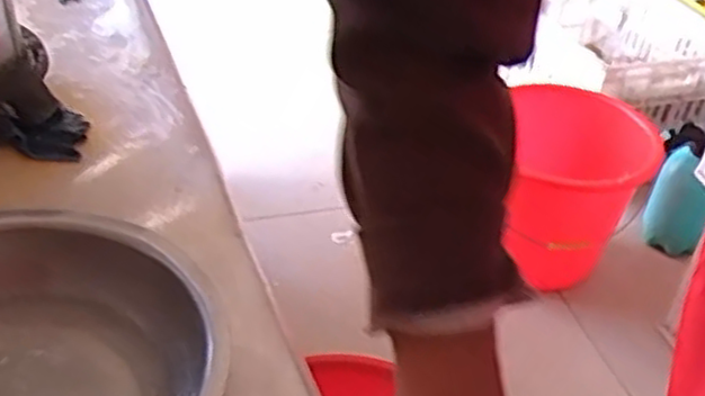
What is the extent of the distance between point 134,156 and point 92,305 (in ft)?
0.92

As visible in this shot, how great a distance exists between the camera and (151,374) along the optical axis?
57.6 centimetres

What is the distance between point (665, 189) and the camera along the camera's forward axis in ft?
4.98

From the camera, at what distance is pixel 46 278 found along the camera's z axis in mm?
601

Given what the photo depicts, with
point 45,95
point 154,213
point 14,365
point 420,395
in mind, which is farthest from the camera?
point 45,95

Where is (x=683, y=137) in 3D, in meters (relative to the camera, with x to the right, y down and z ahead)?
(0.604, -0.106, 1.455)

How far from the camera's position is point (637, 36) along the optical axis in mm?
1837

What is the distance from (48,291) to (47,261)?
2.4 centimetres

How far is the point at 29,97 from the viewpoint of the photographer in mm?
901

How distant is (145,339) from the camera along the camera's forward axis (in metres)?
0.59

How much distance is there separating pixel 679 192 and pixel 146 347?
1218mm

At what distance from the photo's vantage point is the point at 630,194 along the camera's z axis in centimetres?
134.2

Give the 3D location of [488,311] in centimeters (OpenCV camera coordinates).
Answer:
(6.6, 5.6, 38.0)

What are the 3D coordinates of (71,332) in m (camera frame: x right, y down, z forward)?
(-0.217, 0.104, 0.594)

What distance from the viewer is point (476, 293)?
0.38 m

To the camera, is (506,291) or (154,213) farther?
(154,213)

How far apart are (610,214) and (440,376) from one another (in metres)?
1.04

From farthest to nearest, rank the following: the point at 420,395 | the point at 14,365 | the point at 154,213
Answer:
the point at 154,213 > the point at 14,365 > the point at 420,395

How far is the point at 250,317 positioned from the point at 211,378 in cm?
14.2

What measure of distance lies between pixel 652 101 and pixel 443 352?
1368 millimetres

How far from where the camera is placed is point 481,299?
38.1 cm

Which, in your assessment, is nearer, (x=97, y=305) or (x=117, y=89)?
(x=97, y=305)
